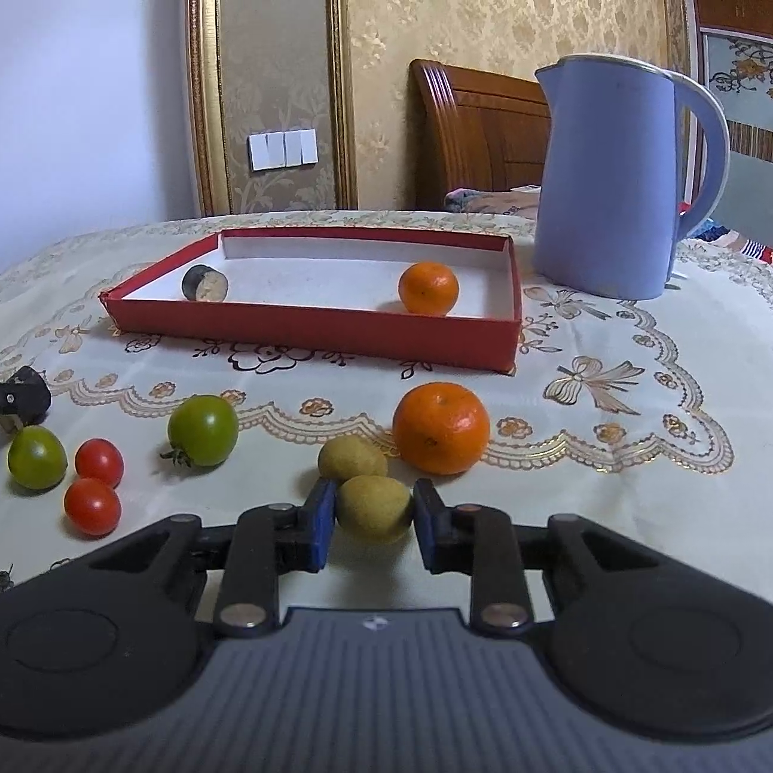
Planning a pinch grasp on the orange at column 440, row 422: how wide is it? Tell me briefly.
roughly 44 mm
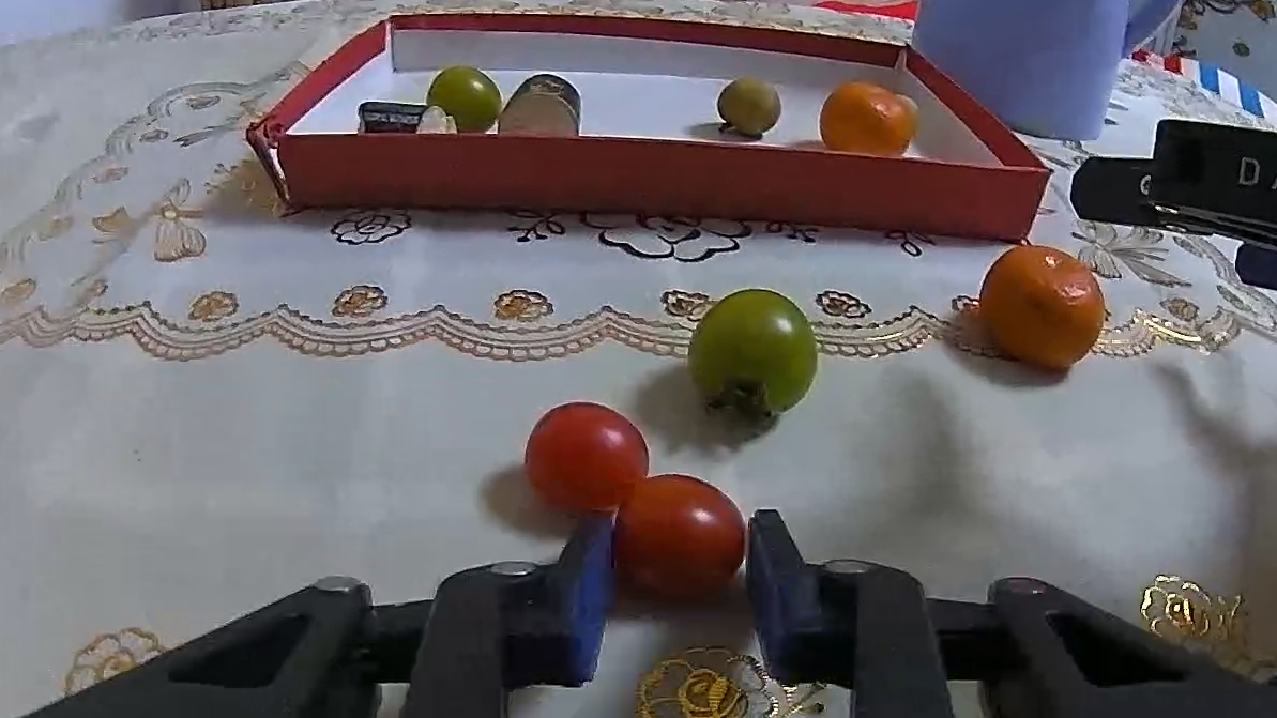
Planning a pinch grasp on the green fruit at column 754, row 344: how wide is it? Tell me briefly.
roughly 34 mm
